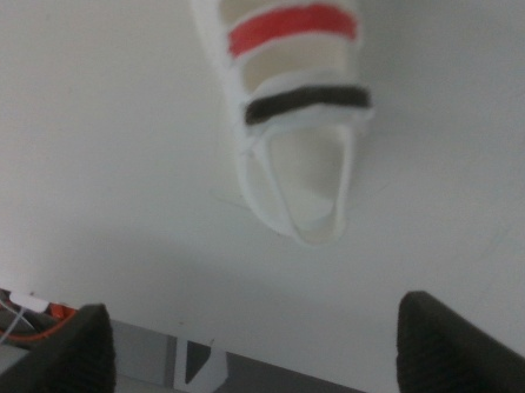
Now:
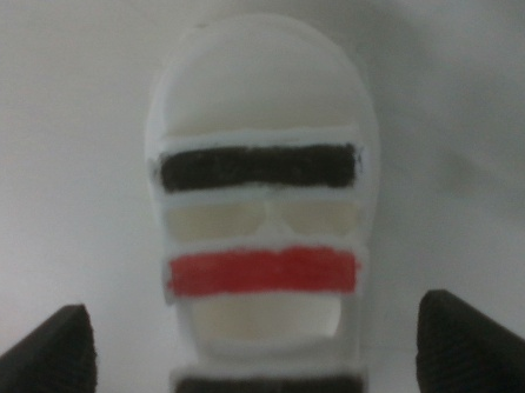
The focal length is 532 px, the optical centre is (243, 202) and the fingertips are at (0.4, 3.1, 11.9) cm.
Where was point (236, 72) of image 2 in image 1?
out of view
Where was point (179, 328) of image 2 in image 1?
[240, 82]
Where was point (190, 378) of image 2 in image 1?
[255, 101]
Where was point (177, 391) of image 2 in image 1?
[247, 113]
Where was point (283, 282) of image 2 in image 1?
[311, 26]
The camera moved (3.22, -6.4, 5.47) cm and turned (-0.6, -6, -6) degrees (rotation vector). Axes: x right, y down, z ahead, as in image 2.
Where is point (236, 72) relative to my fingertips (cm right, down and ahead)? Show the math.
Same point in image 1: out of view, so can't triangulate
Estimated depth ≈ 10.0 cm
Right of the camera = (x - centre x) * depth / focal length = (236 - 243) * 10.0 / 532 = -0.1 cm
Down from the camera = (y - centre y) * depth / focal length = (72 - 202) * 10.0 / 532 = -2.4 cm
From the fingertips = (right, down, depth) - fingertips = (-0.1, -2.4, 10.0) - (0.4, 3.1, 11.9) = (-0.5, -5.5, -1.9) cm
If I closed now, would that point be between the fingertips? no
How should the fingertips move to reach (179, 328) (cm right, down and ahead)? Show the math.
Same point in image 1: (240, 82)
Lens distortion: small
With the camera's turn undone = (240, 82) rotated by (0.6, 6, 6) degrees = (309, 79)
Disparity in y = 79 - 328 = -249 px
Pixels from centre = 79 - 202 = -123 px
Depth = (focal length * move down - pixels from centre * move ahead) / disparity = (532 * (-6.4) - (-123) * 5.47) / (-249) = (-3404.8 - (-672.81)) / (-249) = -2731.99 / (-249) = 11.0 cm
Right of the camera = (x - centre x) * depth / focal length = (179 - 243) * 11.0 / 532 = -1.3 cm
Down from the camera = (y - centre y) * depth / focal length = (328 - 202) * 11.0 / 532 = 2.6 cm
From the fingertips = (right, down, depth) - fingertips = (-1.3, 2.6, 11.0) - (0.4, 3.1, 11.9) = (-1.7, -0.5, -0.9) cm
If I closed now, would that point be between the fingertips? yes
